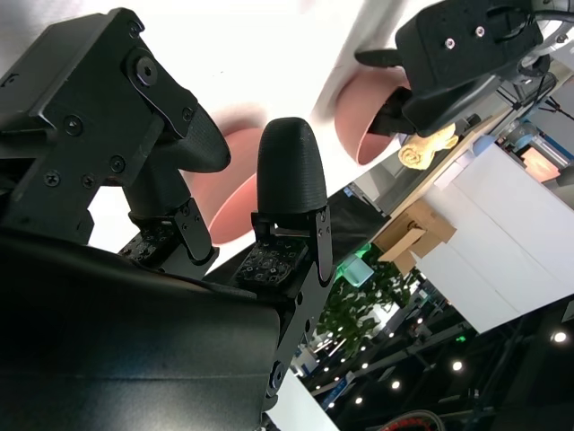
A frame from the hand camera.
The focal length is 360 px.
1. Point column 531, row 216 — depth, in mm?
1793 mm
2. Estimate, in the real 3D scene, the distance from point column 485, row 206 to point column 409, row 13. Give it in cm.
180 cm
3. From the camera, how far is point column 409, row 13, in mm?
383 mm
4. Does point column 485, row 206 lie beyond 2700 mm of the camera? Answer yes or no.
no
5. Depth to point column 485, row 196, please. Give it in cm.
190 cm
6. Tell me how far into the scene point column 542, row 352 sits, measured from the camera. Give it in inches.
129 in
